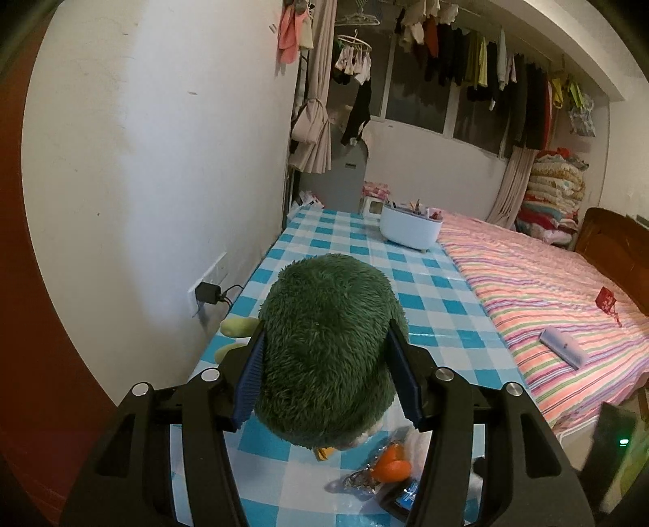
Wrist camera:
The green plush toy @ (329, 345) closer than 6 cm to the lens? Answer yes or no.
No.
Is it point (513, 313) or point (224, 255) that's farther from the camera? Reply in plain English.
Out of point (513, 313) and point (224, 255), the one further from the camera is point (224, 255).
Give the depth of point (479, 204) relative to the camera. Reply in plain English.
The distance from the camera to point (479, 204) is 254.2 cm.
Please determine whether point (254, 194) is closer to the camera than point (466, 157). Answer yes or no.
Yes.
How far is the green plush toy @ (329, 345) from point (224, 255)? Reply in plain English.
Between the green plush toy @ (329, 345) and point (224, 255), the distance is 81.4 cm.
